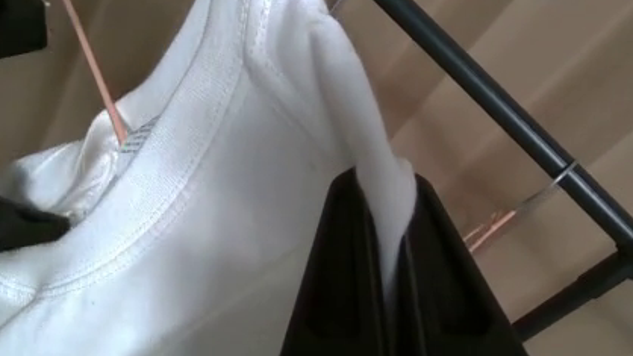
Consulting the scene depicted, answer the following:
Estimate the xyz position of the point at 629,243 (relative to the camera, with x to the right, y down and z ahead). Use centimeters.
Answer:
(23.9, 5.0, 35.7)

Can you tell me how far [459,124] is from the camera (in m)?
0.65

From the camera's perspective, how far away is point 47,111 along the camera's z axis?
1.00 metres

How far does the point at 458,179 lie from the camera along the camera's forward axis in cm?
67.7

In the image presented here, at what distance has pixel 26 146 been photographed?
1.08m

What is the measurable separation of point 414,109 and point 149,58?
0.48 m

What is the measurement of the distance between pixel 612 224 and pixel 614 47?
188 mm

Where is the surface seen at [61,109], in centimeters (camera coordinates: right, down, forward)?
(-49.5, -13.1, 98.0)

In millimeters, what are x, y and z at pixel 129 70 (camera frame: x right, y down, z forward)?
(-330, -189, 892)

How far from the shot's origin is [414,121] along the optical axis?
2.236 feet

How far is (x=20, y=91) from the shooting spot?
1.00 metres

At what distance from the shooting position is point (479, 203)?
0.67m

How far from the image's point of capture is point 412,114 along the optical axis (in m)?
0.68

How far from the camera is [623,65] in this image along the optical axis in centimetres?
45.0
